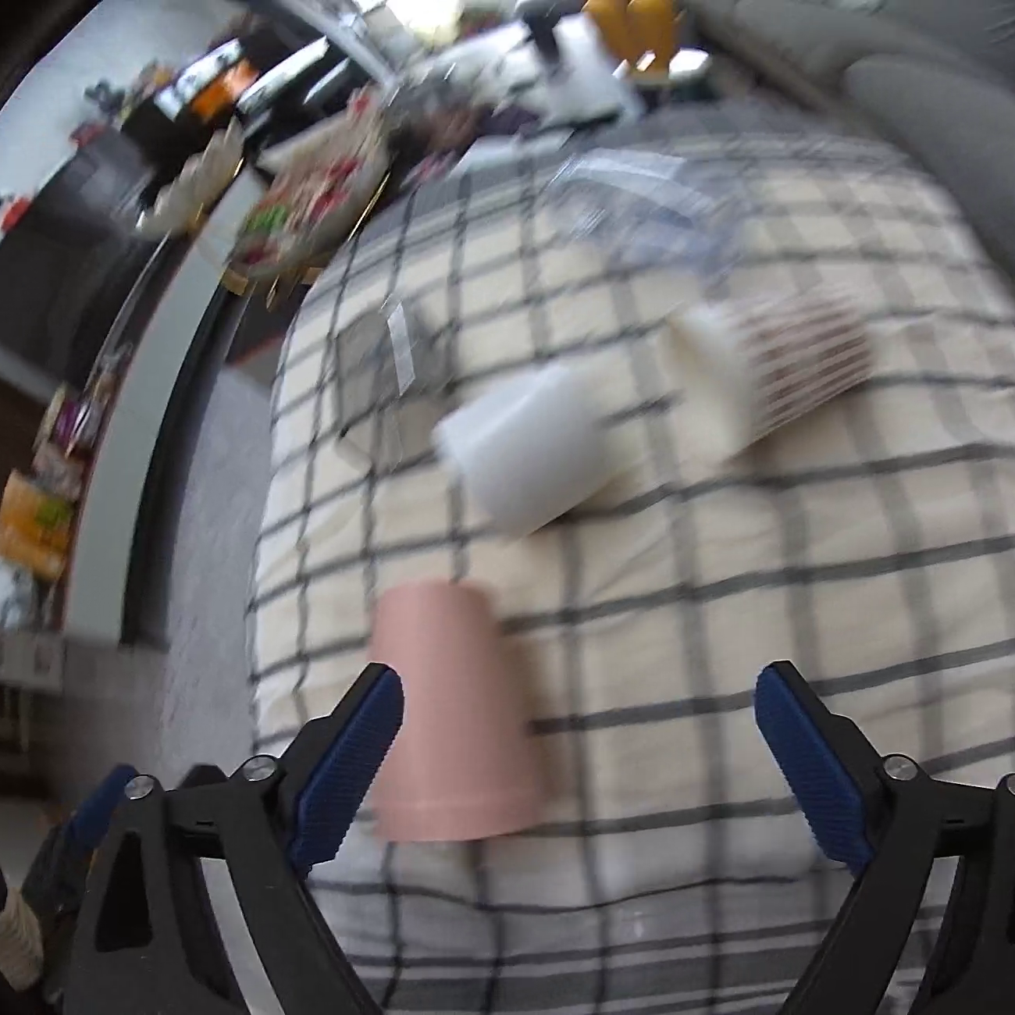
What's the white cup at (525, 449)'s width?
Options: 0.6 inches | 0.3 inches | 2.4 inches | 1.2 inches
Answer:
2.4 inches
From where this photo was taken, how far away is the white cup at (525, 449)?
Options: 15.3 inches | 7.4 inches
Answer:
7.4 inches
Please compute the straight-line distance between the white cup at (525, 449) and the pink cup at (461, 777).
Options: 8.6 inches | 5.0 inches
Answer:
5.0 inches
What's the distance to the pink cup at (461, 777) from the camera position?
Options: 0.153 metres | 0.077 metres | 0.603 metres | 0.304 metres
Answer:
0.153 metres
